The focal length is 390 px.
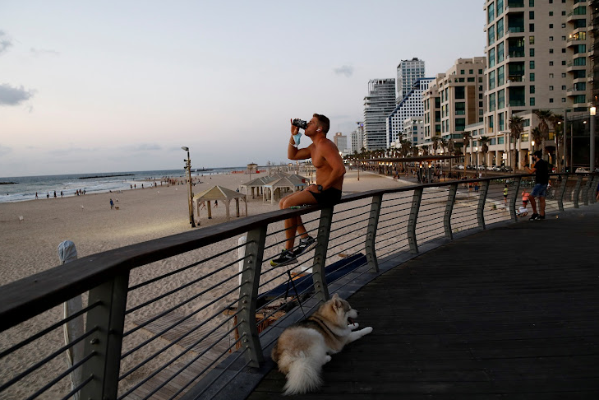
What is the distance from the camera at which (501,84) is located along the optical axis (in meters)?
58.7

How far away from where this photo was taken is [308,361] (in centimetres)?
244

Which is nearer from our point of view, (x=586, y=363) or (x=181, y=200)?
(x=586, y=363)

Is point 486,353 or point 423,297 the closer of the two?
point 486,353

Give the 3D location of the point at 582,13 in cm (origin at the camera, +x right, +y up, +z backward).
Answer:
(3915, 2571, -5388)

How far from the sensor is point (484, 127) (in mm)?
67810

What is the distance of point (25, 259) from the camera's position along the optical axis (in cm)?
1607

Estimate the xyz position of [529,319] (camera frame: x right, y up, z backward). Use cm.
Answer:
(195, -101, -332)

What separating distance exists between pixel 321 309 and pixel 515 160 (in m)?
61.8

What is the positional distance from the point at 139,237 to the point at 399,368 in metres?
19.6

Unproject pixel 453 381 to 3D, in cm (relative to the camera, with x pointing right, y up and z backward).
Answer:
(96, -112, -242)

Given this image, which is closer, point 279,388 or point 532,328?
point 279,388

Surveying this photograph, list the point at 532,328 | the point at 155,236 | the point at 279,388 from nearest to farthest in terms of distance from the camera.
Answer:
the point at 279,388 → the point at 532,328 → the point at 155,236

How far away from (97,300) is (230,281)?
9730mm

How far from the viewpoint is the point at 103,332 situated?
1.46m

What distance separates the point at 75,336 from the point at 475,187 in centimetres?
3597

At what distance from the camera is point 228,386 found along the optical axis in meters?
2.43

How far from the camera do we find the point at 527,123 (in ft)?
177

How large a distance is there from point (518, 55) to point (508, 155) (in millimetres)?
14244

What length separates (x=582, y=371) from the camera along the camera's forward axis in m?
2.48

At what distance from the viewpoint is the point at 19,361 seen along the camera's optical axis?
7.30 meters

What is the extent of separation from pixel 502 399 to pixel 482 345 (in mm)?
699

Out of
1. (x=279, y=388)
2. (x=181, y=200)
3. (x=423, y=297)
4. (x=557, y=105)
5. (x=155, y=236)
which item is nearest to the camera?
(x=279, y=388)
